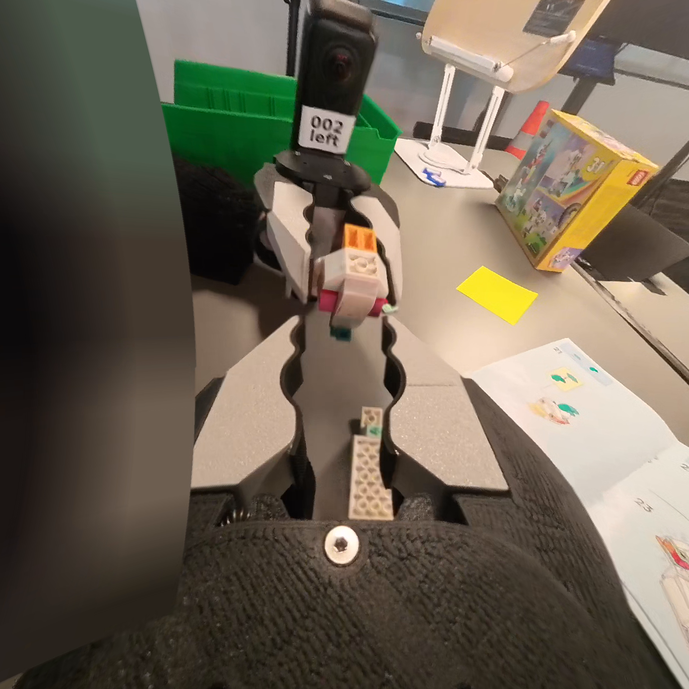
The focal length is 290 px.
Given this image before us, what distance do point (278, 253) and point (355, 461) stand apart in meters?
0.136

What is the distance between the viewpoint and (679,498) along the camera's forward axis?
0.716 feet

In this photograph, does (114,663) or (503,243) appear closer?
(114,663)

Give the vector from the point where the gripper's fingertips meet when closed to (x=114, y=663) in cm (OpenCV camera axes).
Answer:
(-3.0, 5.6, -11.5)

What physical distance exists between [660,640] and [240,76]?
2.360ft

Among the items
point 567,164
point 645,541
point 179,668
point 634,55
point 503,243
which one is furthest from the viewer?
point 634,55

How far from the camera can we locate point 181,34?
1987mm

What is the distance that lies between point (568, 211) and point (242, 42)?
2.787 meters

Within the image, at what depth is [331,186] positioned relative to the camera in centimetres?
20.7

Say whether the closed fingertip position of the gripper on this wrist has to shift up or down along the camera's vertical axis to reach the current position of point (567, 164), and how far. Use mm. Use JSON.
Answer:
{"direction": "up", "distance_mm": 219}

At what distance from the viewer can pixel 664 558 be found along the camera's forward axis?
188mm

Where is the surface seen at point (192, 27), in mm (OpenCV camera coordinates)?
(-1035, -2157, 1969)

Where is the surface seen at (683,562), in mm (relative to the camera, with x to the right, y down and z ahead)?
(220, 142, 188)

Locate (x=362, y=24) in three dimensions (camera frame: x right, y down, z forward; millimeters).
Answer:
(10, -183, 165)

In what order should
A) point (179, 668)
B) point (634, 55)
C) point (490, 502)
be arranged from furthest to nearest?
1. point (634, 55)
2. point (490, 502)
3. point (179, 668)

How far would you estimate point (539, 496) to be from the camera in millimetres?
61

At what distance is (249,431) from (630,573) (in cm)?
25.8

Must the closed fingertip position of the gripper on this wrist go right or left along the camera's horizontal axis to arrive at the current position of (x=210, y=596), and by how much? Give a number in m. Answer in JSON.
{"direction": "left", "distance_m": 0.020}

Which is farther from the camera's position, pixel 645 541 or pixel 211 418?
pixel 645 541

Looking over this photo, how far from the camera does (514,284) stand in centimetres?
38.1

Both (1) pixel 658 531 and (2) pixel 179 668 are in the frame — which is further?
(1) pixel 658 531

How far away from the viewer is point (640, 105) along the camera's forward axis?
272.3 cm

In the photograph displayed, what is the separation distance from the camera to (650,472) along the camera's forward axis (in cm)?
23.4

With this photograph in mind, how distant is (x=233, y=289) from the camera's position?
0.293 m

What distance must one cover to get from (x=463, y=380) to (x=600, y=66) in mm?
1886

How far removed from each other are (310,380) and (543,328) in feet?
0.906

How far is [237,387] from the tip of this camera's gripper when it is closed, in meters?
0.076
